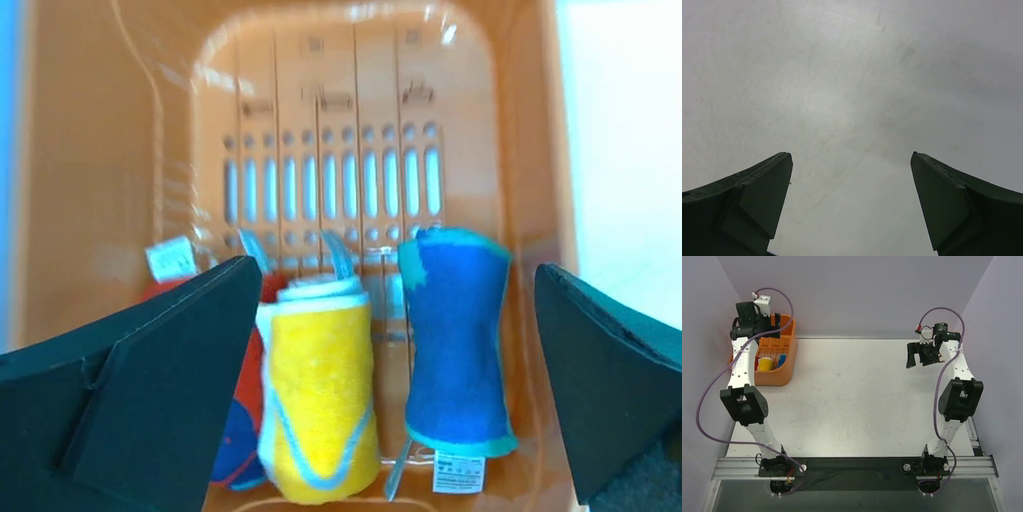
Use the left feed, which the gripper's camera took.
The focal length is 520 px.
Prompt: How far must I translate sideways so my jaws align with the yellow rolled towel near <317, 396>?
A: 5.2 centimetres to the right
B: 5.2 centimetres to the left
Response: B

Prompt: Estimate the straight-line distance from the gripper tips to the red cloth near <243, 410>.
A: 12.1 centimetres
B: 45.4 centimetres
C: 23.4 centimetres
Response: C

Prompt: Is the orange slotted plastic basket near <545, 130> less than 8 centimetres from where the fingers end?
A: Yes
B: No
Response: B

